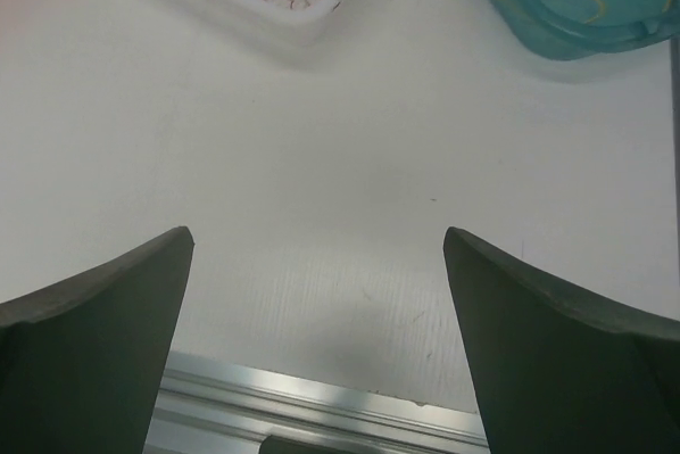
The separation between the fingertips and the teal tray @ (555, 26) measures thirty-six centimetres.
